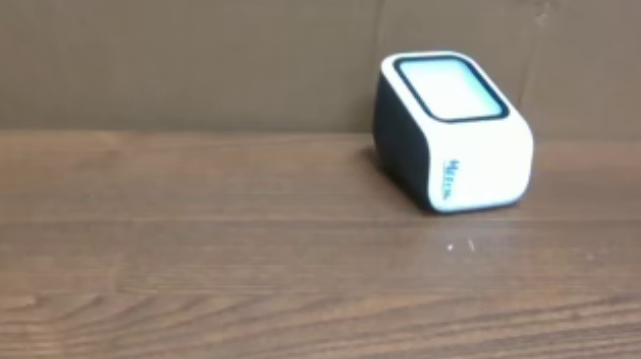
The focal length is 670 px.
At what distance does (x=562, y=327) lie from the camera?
1.337 ft

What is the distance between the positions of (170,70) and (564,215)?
0.353 metres

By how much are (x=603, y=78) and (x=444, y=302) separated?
35.7 cm

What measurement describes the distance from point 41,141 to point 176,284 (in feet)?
0.815

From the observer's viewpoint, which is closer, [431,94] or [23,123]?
[431,94]

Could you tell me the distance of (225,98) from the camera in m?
0.623

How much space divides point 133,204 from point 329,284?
164 millimetres

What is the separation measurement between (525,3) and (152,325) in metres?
0.445

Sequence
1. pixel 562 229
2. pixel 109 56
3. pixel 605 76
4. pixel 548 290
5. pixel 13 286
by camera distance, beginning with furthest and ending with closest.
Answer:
pixel 605 76, pixel 109 56, pixel 562 229, pixel 548 290, pixel 13 286

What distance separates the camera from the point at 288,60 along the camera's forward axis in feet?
2.019

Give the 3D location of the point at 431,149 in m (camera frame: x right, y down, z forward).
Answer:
(0.078, -0.021, 0.495)

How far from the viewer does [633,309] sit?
433 mm

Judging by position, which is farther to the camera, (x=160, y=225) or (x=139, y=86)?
(x=139, y=86)

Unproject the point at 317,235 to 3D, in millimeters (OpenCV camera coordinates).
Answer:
(-3, 40, 470)

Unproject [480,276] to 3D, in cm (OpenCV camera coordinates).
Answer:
(10.2, 6.4, 44.7)

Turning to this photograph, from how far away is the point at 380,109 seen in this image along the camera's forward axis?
55.8cm

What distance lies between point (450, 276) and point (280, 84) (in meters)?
0.265

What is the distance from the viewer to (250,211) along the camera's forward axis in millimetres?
494

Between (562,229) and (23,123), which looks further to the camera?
(23,123)

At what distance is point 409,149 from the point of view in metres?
0.524

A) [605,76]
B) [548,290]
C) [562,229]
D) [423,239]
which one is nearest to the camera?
[548,290]

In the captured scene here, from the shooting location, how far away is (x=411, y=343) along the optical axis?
37.7cm

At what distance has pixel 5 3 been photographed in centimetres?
55.2
